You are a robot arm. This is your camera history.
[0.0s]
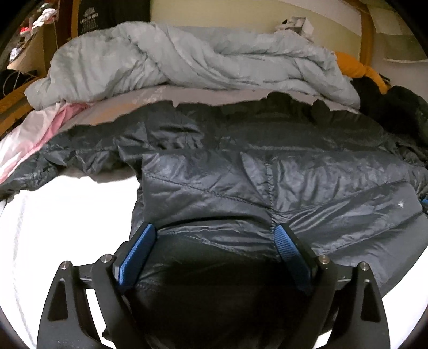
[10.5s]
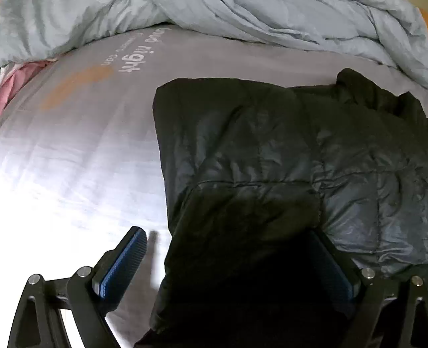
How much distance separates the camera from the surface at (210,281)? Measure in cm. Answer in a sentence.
The surface at (210,281) sits 8.9 cm from the camera.
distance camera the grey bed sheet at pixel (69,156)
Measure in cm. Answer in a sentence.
The camera is separated from the grey bed sheet at pixel (69,156) by 16.3 cm.
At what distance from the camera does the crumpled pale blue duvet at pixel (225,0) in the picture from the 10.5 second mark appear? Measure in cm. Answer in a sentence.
The distance from the camera to the crumpled pale blue duvet at pixel (225,0) in the picture from the 10.5 second mark is 24.9 cm.
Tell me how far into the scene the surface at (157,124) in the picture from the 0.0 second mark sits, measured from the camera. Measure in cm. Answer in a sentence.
Looking through the camera, the surface at (157,124) in the picture from the 0.0 second mark is about 19.3 cm away.
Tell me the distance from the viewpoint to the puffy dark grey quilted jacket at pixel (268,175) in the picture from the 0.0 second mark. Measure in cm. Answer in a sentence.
Measured from the camera, the puffy dark grey quilted jacket at pixel (268,175) in the picture from the 0.0 second mark is 11.7 cm away.
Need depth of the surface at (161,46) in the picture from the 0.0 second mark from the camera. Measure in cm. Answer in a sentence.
The depth at the surface at (161,46) in the picture from the 0.0 second mark is 37.9 cm.
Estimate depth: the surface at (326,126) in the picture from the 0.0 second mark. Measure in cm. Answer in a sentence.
The range from the camera to the surface at (326,126) in the picture from the 0.0 second mark is 25.6 cm.
